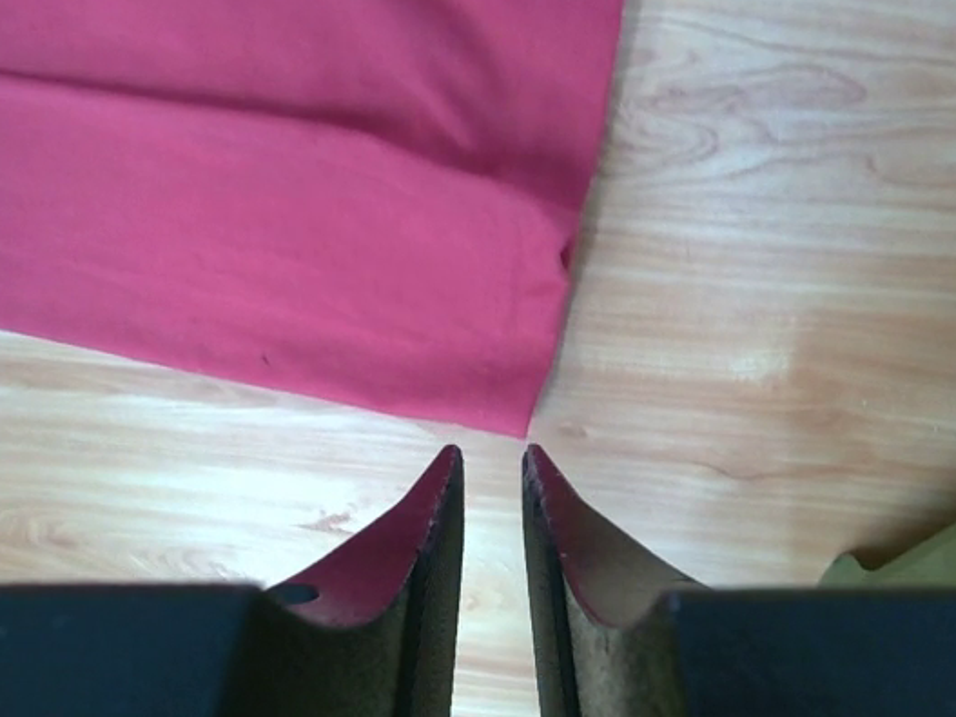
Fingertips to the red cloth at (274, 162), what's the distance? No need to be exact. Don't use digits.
Twelve centimetres.
